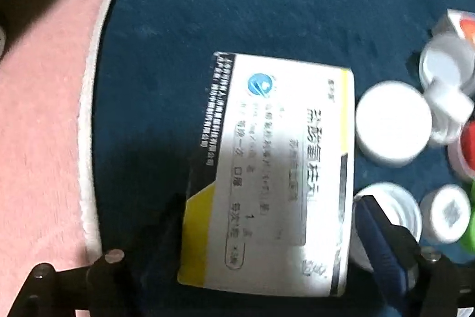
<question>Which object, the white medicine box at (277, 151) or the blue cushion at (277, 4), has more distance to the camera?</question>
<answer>The blue cushion.</answer>
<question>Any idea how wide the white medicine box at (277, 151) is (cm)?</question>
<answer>5.9 centimetres.</answer>
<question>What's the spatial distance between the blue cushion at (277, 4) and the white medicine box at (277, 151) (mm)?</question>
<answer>102 millimetres.</answer>
